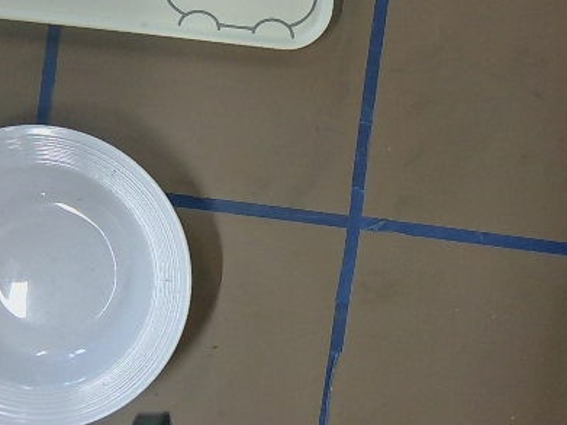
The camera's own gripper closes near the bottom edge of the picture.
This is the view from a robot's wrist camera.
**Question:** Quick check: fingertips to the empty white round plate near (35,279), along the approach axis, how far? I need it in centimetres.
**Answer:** Approx. 34.3cm.

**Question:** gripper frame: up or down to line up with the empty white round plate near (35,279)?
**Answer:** Down.

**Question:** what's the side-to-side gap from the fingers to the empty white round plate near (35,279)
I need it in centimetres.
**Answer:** 23.0cm left.

